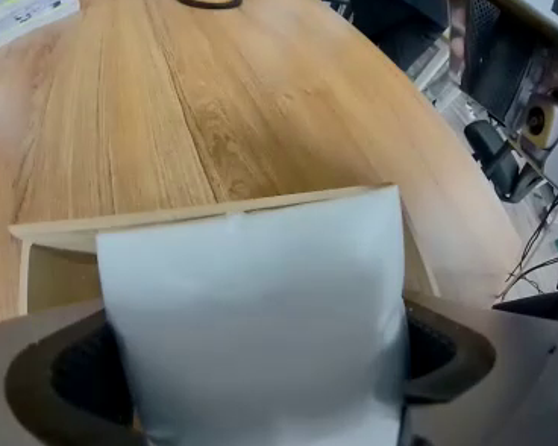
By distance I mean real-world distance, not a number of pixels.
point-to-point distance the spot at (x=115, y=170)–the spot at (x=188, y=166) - 6.8 cm.
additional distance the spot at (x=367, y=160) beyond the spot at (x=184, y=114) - 5.3 cm.
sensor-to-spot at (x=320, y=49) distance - 33.9 cm.
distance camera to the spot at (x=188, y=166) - 19.8 cm.
